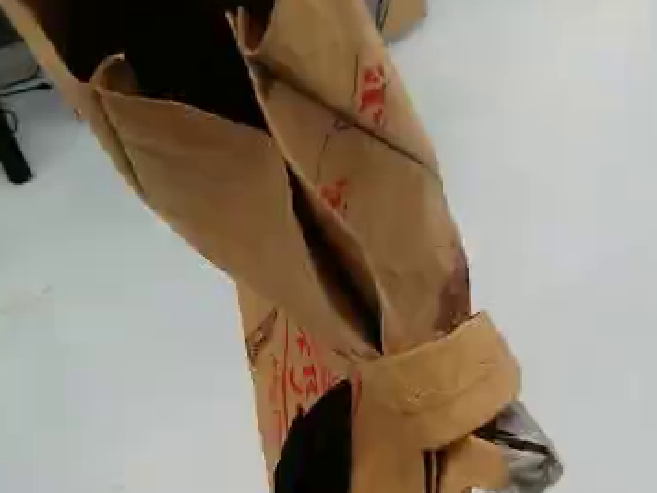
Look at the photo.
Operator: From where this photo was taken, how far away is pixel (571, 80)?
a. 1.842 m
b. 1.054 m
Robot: a
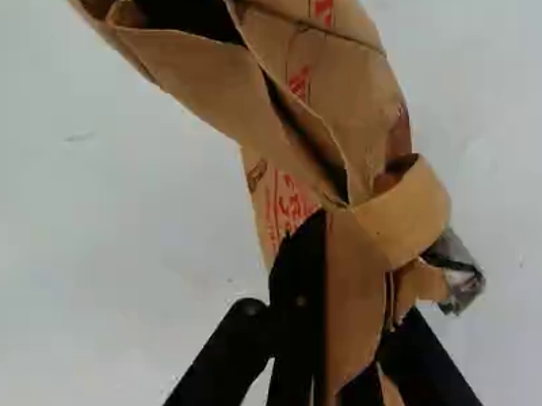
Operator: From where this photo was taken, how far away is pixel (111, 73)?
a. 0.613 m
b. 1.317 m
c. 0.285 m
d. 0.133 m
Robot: a
